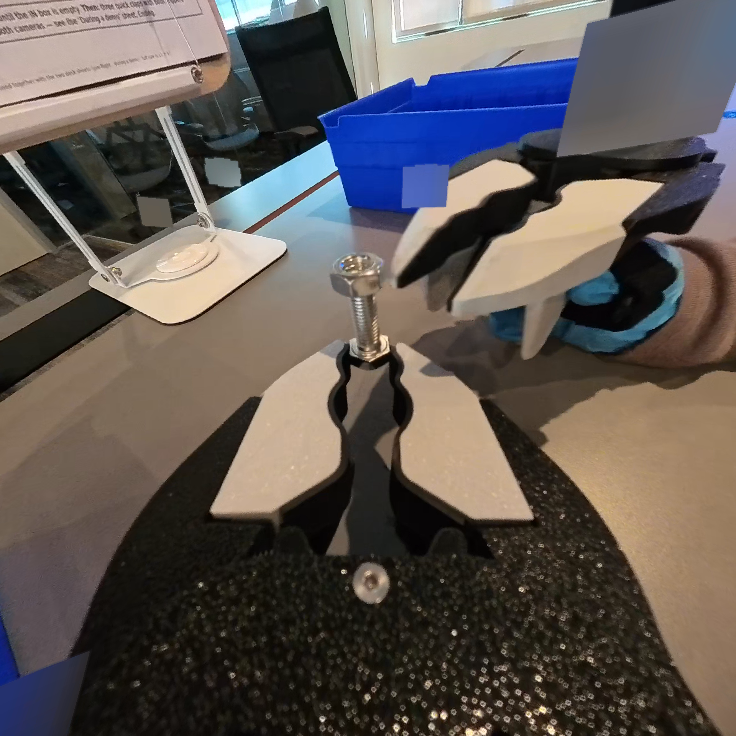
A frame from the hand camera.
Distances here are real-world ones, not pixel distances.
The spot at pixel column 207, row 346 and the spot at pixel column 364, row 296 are 22.0 cm apart.
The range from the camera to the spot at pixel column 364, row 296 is 10.2 cm.
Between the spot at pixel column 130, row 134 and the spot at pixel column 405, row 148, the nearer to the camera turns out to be the spot at pixel column 405, row 148.
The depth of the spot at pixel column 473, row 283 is 9.0 cm.
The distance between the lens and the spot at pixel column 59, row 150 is 266.6 cm.
